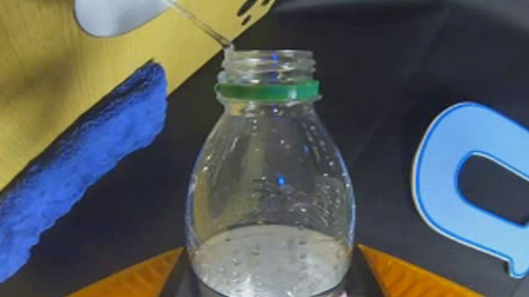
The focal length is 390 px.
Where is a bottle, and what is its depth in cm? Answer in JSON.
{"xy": [272, 190], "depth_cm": 11.8}
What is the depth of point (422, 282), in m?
0.110
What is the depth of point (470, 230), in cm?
52.5
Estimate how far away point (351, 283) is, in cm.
13.3
